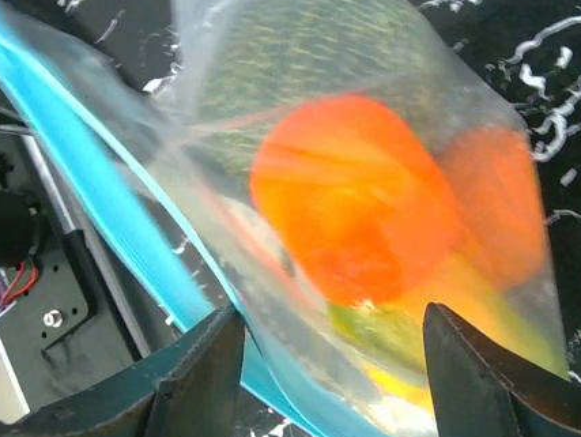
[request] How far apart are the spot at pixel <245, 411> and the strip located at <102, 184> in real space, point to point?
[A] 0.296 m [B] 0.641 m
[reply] A
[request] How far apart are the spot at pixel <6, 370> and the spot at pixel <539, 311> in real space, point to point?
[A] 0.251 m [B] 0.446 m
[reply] B
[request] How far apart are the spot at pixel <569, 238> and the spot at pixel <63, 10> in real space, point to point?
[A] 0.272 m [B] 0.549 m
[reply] A
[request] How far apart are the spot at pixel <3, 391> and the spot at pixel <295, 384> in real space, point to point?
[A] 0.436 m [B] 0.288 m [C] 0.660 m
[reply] A
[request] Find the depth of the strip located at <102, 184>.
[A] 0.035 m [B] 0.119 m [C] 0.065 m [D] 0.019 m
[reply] B
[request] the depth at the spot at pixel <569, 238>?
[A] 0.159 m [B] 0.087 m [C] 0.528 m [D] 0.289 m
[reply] D
